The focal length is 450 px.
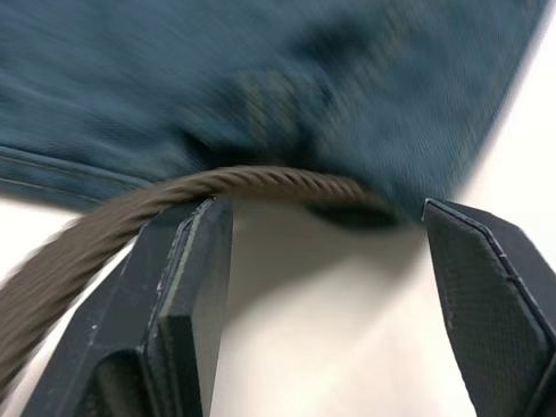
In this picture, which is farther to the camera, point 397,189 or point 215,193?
point 397,189

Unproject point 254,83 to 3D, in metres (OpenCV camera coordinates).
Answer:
(-0.006, -0.033, 0.119)

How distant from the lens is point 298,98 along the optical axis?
120 millimetres

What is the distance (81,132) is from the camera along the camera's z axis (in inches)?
5.69

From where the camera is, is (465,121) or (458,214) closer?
(458,214)

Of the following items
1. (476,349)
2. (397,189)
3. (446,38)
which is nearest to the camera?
(476,349)

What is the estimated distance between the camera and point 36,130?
146mm

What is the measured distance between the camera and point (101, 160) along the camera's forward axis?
14.1cm

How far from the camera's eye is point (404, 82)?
130 mm

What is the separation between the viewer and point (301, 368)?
0.452 feet

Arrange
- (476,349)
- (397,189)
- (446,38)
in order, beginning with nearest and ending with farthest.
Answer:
(476,349) < (397,189) < (446,38)

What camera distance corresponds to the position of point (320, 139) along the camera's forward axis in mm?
118

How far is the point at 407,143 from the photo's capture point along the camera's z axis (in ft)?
0.395

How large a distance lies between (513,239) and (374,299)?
80 mm

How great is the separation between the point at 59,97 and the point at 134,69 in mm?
29

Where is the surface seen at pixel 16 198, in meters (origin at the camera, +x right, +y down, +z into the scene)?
(-0.082, -0.003, 0.144)

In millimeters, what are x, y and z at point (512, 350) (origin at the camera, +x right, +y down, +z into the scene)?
(33, 20, 63)

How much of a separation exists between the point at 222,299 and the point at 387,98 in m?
0.076

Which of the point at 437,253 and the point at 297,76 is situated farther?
the point at 297,76

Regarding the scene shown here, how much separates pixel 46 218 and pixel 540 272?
136mm

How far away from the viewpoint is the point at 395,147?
11.9 centimetres

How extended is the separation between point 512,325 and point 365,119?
7.3 centimetres

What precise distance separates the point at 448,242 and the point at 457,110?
6.3 centimetres
